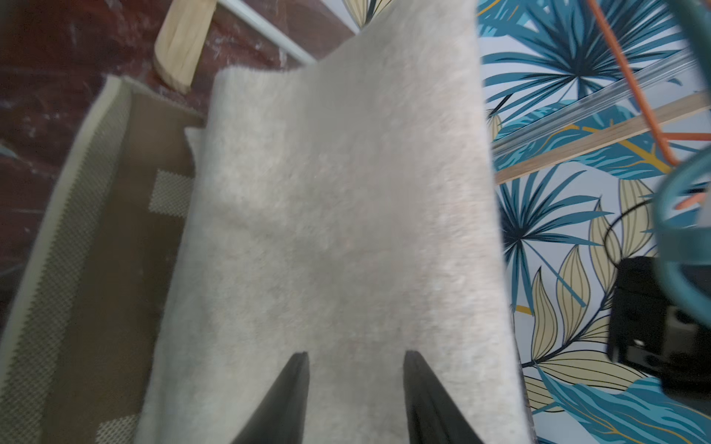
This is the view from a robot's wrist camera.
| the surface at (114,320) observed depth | 15 cm |
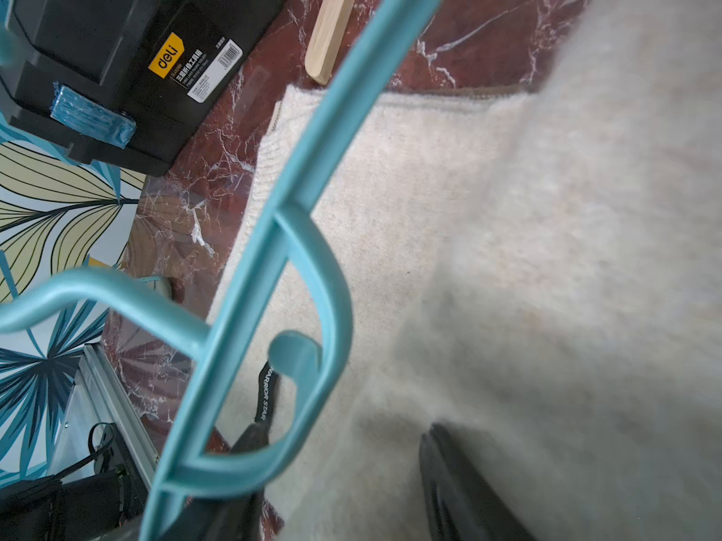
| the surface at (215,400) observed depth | 6 cm |
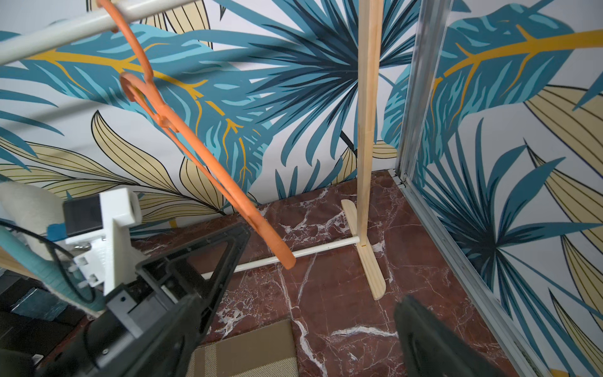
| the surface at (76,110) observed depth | 39 cm |
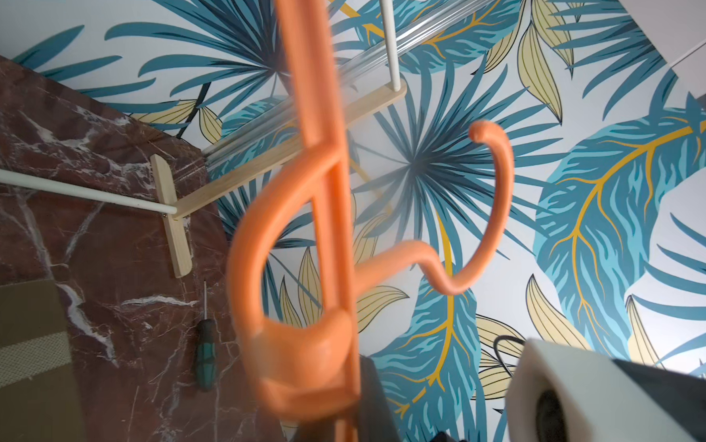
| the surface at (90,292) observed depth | 32 cm |
